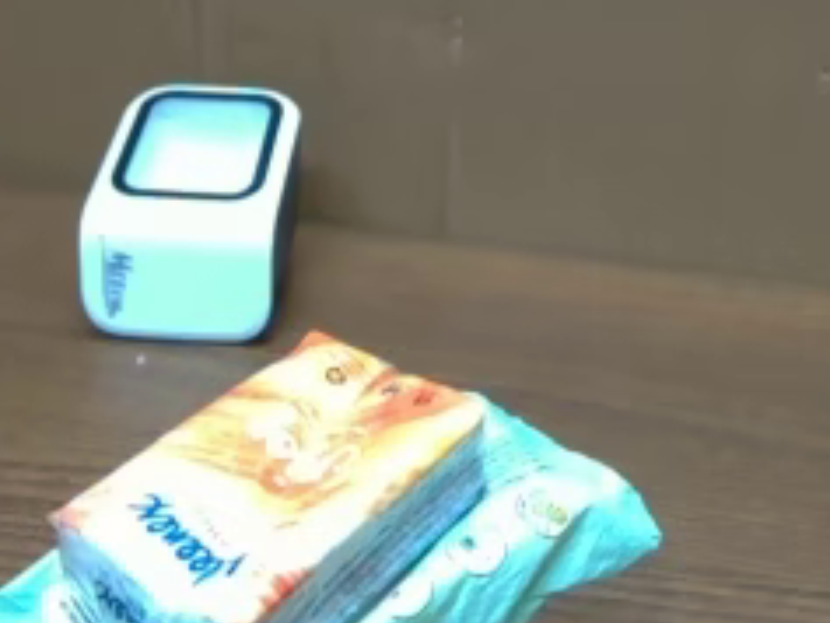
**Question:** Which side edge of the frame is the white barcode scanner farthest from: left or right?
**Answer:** Right.

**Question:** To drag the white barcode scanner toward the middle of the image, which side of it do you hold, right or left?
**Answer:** Right.

